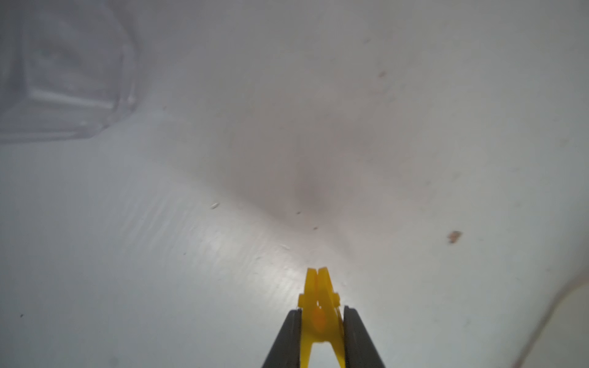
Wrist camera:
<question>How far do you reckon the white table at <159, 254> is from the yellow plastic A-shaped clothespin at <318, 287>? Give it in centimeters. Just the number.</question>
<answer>10.0</answer>
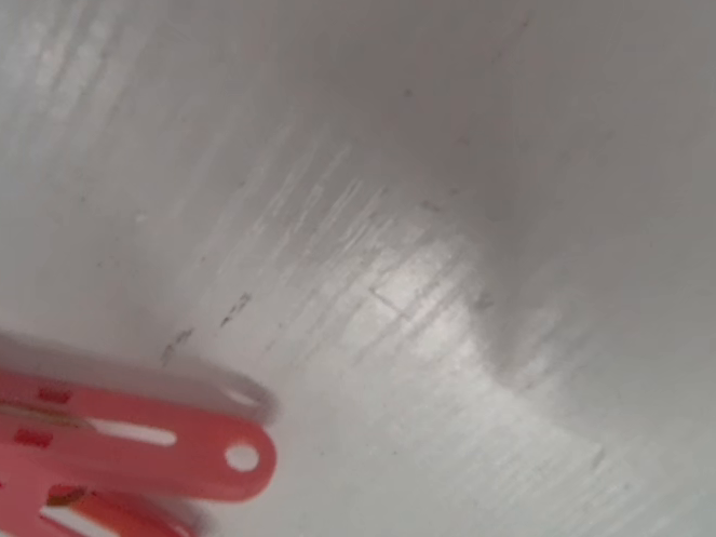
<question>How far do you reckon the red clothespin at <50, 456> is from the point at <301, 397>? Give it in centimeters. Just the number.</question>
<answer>4.0</answer>
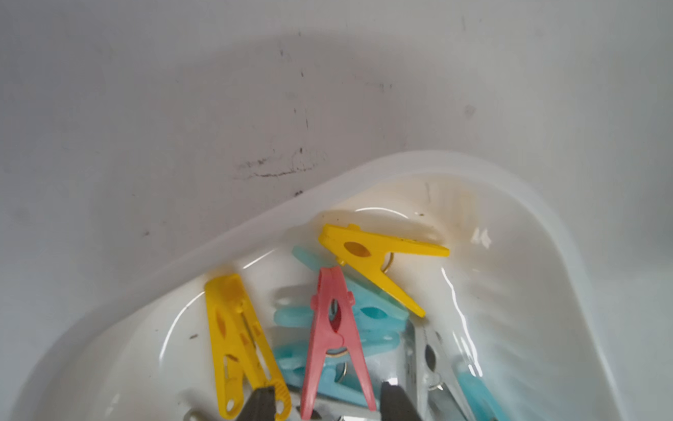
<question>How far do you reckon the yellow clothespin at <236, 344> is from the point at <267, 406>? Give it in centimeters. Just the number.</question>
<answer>6.3</answer>
